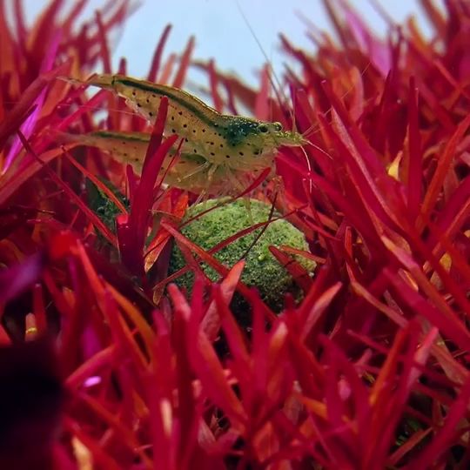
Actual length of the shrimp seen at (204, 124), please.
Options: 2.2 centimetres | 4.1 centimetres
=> 4.1 centimetres
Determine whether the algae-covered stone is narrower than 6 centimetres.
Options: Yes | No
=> Yes
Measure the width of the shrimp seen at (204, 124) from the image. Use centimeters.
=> 0.8 centimetres
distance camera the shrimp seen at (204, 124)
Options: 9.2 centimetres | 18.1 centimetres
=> 18.1 centimetres
